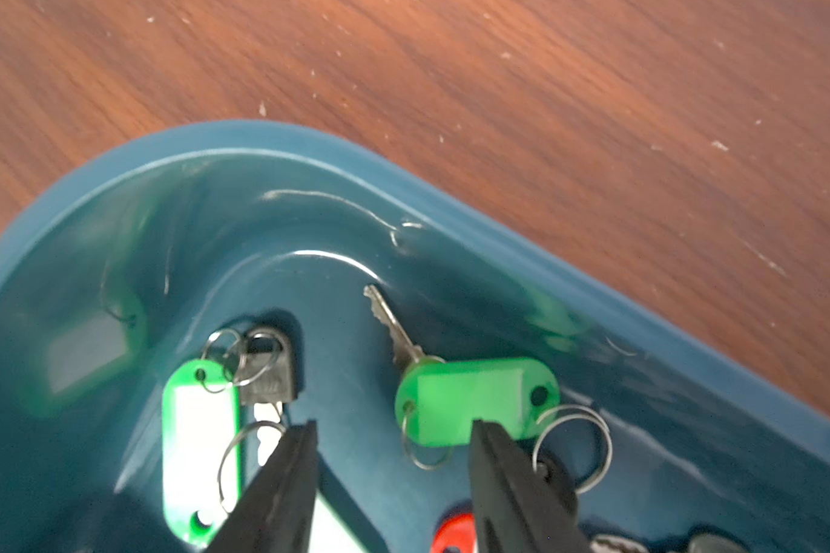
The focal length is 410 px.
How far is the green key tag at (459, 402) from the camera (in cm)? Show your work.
Real size ≈ 5.0 cm
Opposite edges: (394, 405), (559, 399)
Size in the image = √((559 − 394)² + (405 − 399)²) = 165 px
Distance = focal length × real size ÷ size in the image = 410 × 5.0 ÷ 165 = 12.4 cm
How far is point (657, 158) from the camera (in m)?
0.14
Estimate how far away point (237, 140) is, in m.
0.07
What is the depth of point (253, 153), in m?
0.07
